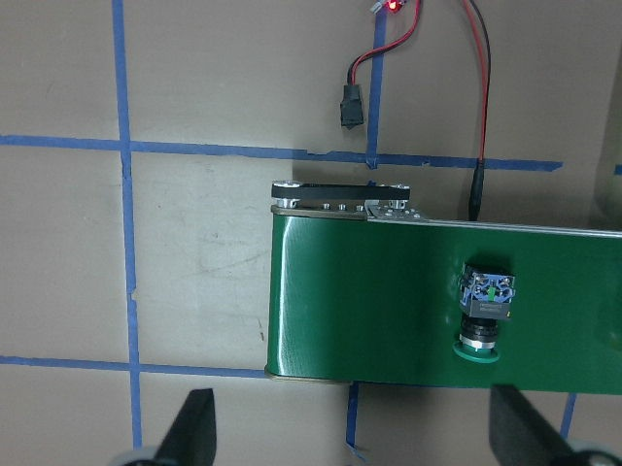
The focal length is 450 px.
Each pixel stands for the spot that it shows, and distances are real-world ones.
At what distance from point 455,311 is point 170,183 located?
29.4 cm

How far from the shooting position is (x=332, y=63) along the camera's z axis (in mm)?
417

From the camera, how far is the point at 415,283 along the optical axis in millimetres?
387

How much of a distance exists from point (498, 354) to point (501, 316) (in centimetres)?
4.6

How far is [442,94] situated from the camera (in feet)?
1.385

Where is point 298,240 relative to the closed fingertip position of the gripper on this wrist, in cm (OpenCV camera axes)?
(-2.5, -5.3, 21.9)

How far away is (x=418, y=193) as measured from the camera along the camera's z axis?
0.444 meters

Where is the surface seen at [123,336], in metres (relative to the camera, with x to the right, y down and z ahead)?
(-0.204, 0.109, 0.483)

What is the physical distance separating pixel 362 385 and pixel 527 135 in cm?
30.7

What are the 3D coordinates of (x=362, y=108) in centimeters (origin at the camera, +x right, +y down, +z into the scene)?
(4.6, -12.0, 42.5)

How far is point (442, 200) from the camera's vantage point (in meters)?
0.445

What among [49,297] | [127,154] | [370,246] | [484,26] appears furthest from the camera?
[49,297]

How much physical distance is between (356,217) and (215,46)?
207mm

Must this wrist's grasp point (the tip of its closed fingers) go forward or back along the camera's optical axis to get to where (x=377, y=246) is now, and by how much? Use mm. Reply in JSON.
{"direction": "forward", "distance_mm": 220}

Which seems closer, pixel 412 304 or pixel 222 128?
pixel 412 304

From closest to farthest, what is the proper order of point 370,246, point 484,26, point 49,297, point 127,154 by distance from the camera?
1. point 370,246
2. point 484,26
3. point 127,154
4. point 49,297

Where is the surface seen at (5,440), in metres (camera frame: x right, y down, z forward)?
(-0.355, 0.237, 0.515)

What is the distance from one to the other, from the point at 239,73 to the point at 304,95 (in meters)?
0.064

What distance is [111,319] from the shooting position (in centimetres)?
47.9

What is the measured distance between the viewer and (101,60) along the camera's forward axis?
41.8 centimetres

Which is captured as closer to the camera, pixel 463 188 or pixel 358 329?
pixel 358 329

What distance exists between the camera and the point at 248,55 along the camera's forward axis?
416 mm

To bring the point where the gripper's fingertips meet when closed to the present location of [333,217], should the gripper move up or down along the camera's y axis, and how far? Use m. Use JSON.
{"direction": "up", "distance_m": 0.072}

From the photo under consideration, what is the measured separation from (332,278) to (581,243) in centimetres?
21.1

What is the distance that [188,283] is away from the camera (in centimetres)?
46.9

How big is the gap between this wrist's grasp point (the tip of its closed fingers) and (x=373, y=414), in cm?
37.3
